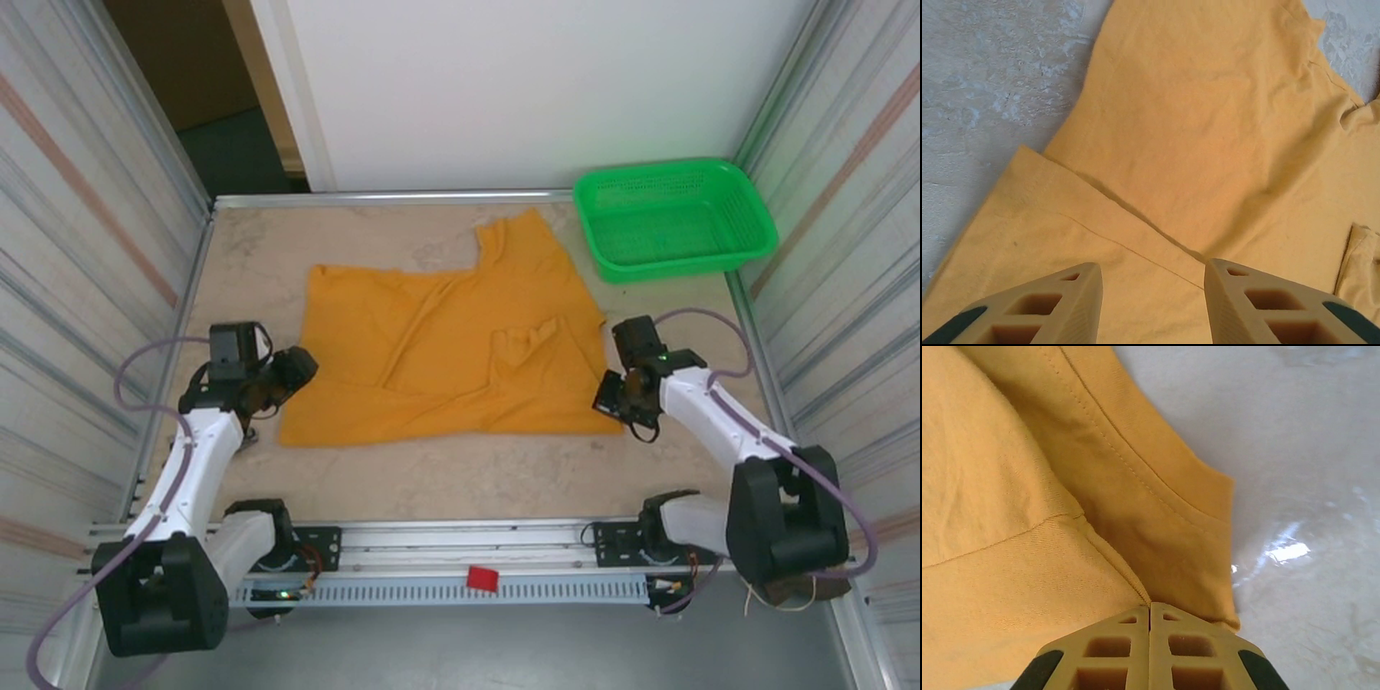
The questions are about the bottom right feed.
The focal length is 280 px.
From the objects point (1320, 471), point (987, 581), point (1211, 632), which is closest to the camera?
point (1211, 632)

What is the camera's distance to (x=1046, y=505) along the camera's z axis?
110mm

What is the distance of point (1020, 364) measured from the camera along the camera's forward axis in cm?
11.1

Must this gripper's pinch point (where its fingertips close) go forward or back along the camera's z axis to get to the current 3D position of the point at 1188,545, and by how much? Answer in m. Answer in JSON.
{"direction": "forward", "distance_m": 0.021}

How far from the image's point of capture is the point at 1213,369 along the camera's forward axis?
0.100 metres

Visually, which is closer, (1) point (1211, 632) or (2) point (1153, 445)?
(1) point (1211, 632)

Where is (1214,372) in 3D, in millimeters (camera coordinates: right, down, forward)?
(23, -51, 100)

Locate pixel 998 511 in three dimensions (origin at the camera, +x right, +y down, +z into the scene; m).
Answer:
(-0.063, -0.002, 0.117)

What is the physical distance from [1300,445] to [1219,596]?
6.5 centimetres

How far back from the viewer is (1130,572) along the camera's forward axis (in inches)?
4.41

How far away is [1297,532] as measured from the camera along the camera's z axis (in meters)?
0.110

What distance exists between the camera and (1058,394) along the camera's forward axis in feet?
0.363

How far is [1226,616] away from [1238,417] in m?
0.079

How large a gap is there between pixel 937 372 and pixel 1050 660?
11.9 cm

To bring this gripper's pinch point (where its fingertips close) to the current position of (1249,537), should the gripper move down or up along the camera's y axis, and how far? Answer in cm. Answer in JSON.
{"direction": "up", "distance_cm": 2.5}

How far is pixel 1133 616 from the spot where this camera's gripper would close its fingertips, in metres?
0.013

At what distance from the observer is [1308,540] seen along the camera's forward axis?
4.35 inches

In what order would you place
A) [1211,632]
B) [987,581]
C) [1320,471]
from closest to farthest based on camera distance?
[1211,632], [1320,471], [987,581]

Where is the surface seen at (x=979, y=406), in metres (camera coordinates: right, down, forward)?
(-0.067, -0.043, 0.110)

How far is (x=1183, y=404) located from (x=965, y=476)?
96 millimetres

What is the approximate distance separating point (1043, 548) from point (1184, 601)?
0.202 feet

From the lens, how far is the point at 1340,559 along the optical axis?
0.110 m

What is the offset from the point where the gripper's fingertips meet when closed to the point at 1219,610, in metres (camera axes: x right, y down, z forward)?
(0.028, 0.005, 0.022)

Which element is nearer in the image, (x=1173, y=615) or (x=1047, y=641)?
(x=1173, y=615)

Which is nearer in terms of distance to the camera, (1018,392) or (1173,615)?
(1173,615)

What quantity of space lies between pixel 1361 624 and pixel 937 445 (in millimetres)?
195

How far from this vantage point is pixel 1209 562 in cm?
11.4
